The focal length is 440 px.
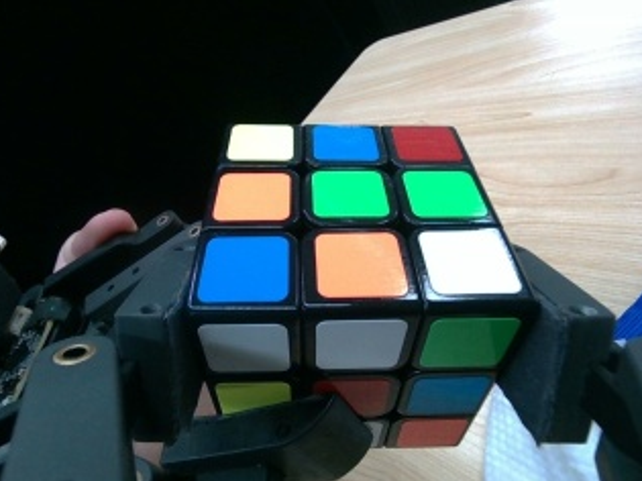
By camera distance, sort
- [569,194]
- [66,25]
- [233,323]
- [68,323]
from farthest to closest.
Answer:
[66,25] → [569,194] → [68,323] → [233,323]

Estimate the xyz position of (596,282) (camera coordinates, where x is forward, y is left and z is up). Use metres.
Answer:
(0.219, -0.134, -0.020)

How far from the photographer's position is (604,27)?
34.9cm

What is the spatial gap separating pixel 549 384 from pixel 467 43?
1.515ft

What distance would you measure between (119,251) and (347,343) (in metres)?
0.116

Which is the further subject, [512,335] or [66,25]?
[66,25]

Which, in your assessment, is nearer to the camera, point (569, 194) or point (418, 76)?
point (569, 194)

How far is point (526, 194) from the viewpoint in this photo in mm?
282

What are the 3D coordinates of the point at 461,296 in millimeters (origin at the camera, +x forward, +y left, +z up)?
(69, -22, -9)

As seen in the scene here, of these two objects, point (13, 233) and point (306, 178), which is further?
point (13, 233)

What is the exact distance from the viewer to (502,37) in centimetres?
42.6

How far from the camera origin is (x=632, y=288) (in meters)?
0.208

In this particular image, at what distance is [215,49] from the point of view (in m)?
1.122

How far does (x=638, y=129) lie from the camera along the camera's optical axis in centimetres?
26.6

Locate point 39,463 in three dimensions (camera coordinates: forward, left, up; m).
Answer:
(0.044, 0.029, -0.023)

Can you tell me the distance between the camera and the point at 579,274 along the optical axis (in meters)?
0.227

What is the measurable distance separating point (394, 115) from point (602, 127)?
20.0 cm

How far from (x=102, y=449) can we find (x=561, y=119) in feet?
1.114

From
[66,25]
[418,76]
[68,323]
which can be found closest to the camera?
[68,323]

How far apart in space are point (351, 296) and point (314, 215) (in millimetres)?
18

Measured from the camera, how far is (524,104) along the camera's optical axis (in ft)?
1.118

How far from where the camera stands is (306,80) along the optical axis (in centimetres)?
130.0

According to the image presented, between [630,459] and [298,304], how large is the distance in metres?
0.051
